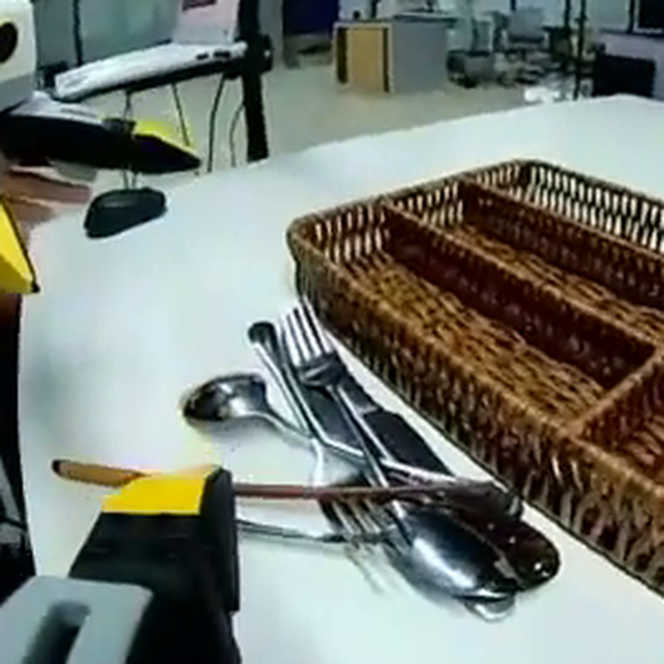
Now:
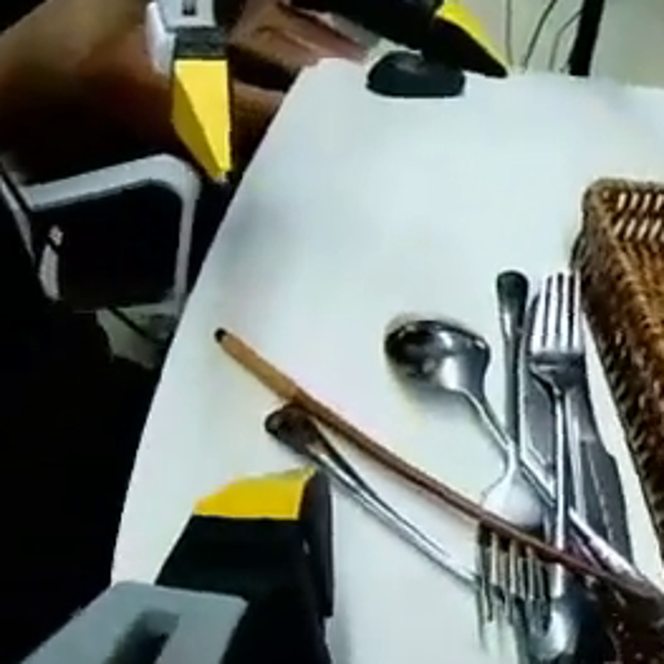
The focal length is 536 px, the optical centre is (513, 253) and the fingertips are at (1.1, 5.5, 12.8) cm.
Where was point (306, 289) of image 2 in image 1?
[105, 402]
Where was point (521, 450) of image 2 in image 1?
[321, 437]
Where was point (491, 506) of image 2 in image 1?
[318, 483]
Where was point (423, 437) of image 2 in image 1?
[241, 462]
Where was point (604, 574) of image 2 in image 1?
[435, 491]
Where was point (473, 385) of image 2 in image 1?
[261, 407]
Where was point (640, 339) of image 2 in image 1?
[376, 320]
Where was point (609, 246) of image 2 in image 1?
[326, 270]
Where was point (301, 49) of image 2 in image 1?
[34, 207]
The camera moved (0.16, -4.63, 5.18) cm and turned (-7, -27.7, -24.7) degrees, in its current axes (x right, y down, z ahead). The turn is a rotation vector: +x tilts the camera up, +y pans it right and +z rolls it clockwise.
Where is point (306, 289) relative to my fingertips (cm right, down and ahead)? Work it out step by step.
Same point in image 1: (105, 402)
Lens distortion: too large to triangulate
Estimated depth ~ 27.9 cm
Right of the camera ~ -11.4 cm
Down from the camera ~ 2.0 cm
Offset = (right, down, depth) - fingertips = (-11.4, 2.0, 27.9) - (1.1, 5.5, 12.8) = (-12.5, -3.5, 15.1) cm
Between the fingers? no
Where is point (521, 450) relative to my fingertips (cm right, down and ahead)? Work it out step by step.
Same point in image 1: (321, 437)
Lens distortion: noticeable, but triangulation still works here
With the camera's turn undone = (321, 437) rotated by (7, 27.7, 24.7) degrees = (543, 323)
Parallax in y = 323 - 450 = -127 px
Pixels from centre = 323 - 253 = 70 px
Depth = (focal length * move down - pixels from centre * move ahead) / parallax = (536 * (-4.63) - 70 * 5.18) / (-127) = (-2481.68 - 362.6) / (-127) = -2844.28 / (-127) = 22.4 cm
Right of the camera ~ 0.4 cm
Down from the camera ~ 8.7 cm
Offset = (right, down, depth) - fingertips = (0.4, 8.7, 22.4) - (1.1, 5.5, 12.8) = (-0.7, 3.2, 9.6) cm
Between the fingers? no
